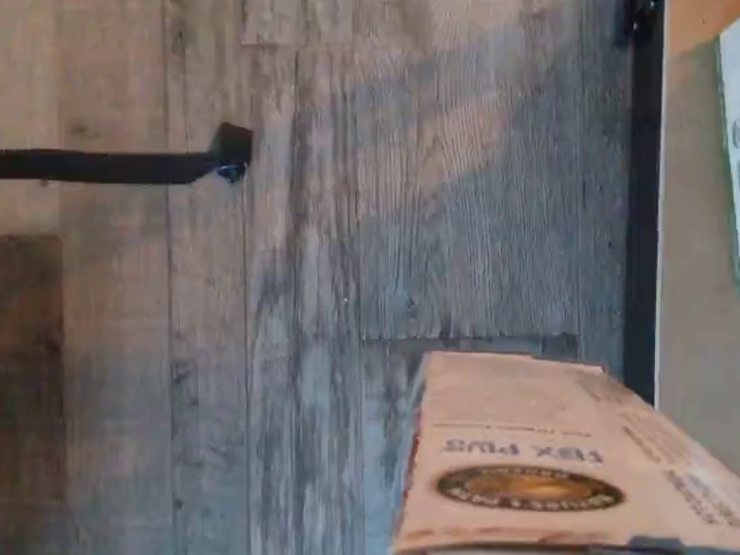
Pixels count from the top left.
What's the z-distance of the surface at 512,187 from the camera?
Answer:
48.7 centimeters
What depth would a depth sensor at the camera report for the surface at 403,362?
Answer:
48.9 centimeters
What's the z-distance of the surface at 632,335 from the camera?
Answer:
45.6 centimeters
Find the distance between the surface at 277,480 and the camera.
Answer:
49.5 centimeters
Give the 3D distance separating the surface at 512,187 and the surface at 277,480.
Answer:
22.7 centimeters
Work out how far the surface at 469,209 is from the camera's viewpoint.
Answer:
48.9 centimeters
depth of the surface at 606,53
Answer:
48.4 centimeters
